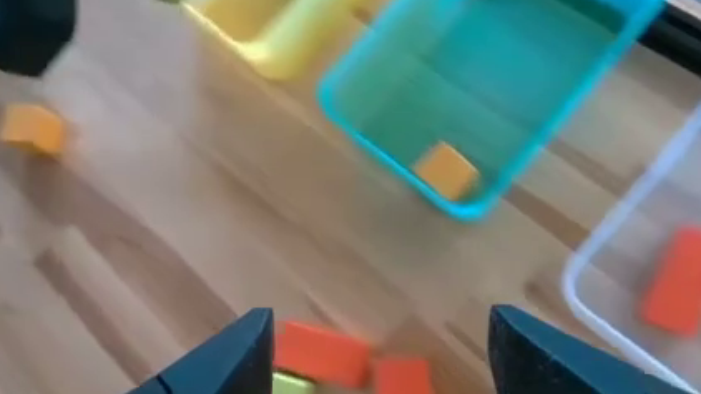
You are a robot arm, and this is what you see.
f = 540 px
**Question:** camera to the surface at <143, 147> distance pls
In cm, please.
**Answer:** ~43.3 cm

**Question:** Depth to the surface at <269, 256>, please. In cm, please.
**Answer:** ~38.4 cm

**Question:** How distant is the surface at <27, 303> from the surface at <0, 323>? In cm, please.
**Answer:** ~2.7 cm

